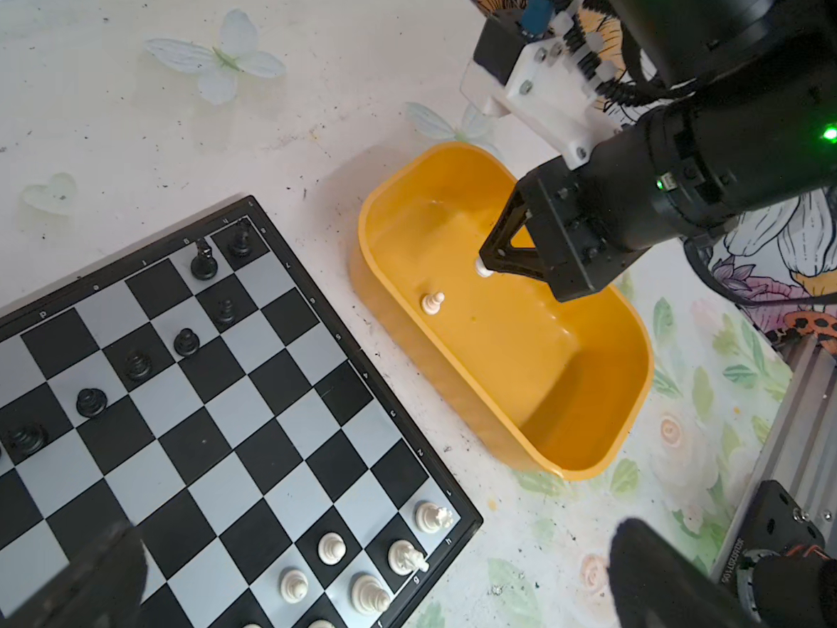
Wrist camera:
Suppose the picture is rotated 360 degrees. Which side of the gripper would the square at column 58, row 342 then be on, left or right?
left

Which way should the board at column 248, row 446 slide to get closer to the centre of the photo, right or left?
right

